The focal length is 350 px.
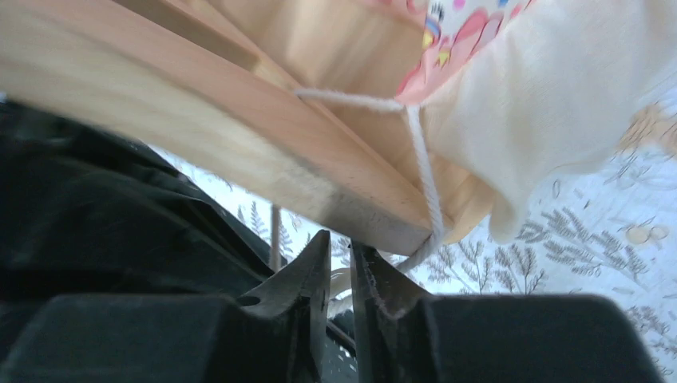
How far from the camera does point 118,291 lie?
0.328ft

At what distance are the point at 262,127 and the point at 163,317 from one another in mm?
61

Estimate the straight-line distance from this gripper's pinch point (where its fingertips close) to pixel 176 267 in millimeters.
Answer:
65

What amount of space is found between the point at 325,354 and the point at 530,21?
0.307 m

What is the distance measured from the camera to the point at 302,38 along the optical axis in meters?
0.213

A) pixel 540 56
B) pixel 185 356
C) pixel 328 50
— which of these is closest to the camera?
pixel 185 356

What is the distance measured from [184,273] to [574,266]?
0.825 feet

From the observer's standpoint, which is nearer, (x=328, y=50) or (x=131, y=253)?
(x=131, y=253)

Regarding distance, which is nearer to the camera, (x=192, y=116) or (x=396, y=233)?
(x=192, y=116)

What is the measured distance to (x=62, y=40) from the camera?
6.1cm

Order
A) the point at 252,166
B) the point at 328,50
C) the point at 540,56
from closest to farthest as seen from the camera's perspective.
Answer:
the point at 252,166, the point at 540,56, the point at 328,50

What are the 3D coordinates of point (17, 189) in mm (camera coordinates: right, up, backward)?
(-72, 1, -76)

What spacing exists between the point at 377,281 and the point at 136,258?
7.1 cm

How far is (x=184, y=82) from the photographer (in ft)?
0.242

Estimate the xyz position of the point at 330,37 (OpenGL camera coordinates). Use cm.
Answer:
(-0.7, 9.5, -20.8)

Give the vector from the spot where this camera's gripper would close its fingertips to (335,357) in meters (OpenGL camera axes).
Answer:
(-0.005, -0.133, -0.172)

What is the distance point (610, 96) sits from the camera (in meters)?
0.128

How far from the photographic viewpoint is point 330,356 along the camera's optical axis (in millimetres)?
324

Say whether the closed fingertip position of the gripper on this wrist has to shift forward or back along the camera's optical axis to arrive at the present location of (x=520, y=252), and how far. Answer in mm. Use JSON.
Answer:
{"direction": "forward", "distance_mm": 106}

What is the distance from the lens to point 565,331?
0.103 feet

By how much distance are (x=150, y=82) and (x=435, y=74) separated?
0.351ft

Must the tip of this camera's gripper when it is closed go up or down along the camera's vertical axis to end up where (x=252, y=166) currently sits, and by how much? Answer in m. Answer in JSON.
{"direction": "up", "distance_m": 0.026}

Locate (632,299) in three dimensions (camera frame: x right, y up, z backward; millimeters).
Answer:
(194, -69, -227)

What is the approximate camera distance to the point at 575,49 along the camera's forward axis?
0.394ft

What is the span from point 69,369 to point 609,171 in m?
0.290

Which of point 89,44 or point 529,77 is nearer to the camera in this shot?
point 89,44

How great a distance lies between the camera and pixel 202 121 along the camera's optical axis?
0.255 feet
